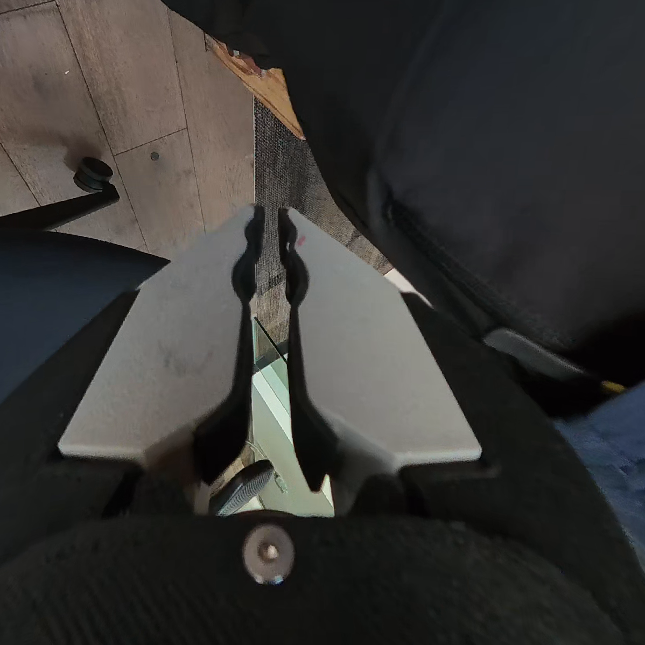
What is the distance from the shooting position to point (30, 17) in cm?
51.2

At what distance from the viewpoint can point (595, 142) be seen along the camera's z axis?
0.450ft

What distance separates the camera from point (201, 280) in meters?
0.096

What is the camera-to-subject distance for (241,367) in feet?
0.260

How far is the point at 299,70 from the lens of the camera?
8.93 inches

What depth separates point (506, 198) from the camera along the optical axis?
16.1cm

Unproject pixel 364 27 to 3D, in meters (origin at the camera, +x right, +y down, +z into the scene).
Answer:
(0.018, -0.129, 0.173)

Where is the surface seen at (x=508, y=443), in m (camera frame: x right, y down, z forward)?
(0.027, 0.017, 0.073)

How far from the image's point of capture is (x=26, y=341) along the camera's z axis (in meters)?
0.381

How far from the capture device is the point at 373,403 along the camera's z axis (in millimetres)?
76

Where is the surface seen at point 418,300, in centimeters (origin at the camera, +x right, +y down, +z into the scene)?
(2.0, -0.6, 9.8)

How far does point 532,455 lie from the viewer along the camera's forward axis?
0.072 metres
